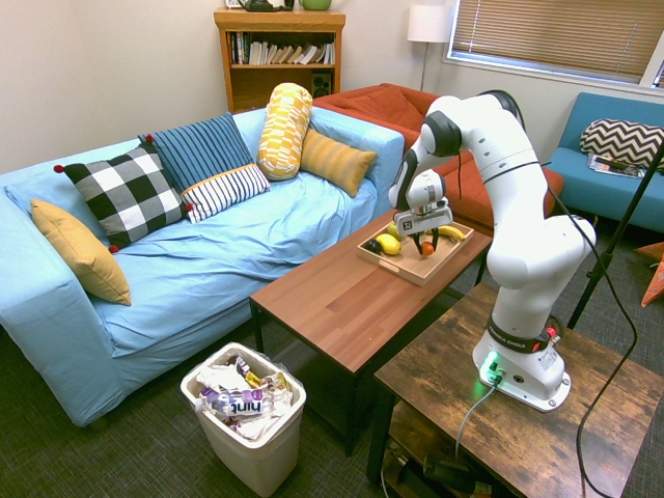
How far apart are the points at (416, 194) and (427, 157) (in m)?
0.174
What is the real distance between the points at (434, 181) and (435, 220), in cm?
20.4
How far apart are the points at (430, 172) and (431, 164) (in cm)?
18.4
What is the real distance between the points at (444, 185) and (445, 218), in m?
0.194
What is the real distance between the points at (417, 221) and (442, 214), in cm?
9.0
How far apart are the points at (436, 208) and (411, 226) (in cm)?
10.6
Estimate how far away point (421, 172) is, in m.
1.150
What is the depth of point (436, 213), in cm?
142.6
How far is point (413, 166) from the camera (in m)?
1.142
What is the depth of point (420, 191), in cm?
126.3
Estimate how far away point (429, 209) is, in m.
1.393
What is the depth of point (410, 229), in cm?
144.4
